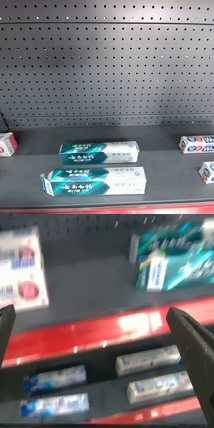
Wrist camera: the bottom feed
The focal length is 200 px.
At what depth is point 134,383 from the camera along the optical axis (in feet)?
1.99

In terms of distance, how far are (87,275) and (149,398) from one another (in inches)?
17.30

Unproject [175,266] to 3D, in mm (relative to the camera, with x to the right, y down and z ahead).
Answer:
(95, -77, 298)

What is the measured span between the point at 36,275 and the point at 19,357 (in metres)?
0.11

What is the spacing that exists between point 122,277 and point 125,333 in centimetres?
10.3

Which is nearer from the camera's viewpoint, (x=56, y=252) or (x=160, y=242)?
(x=160, y=242)

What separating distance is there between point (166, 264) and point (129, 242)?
11.3cm

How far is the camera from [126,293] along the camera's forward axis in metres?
0.31

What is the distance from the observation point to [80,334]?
0.900 ft

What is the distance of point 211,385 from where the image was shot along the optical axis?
0.09 metres

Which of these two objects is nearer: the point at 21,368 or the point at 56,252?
the point at 56,252

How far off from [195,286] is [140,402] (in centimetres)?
41.7

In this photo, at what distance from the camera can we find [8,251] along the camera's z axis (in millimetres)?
324

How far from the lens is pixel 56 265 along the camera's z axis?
37.1 centimetres

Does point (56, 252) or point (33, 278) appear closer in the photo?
point (33, 278)

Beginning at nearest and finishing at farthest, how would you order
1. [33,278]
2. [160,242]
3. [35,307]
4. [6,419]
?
1. [33,278]
2. [35,307]
3. [160,242]
4. [6,419]

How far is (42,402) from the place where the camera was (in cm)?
56.2

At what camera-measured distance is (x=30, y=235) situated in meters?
0.33

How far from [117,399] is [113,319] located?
1.377 feet

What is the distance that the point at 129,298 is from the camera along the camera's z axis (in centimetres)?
30.2

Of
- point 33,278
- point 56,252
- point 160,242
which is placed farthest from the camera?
point 56,252

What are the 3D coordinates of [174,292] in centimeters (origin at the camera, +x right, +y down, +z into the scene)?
(9.8, -4.3, 31.3)

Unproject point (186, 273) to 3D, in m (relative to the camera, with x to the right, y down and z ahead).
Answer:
(0.113, -0.069, 0.310)
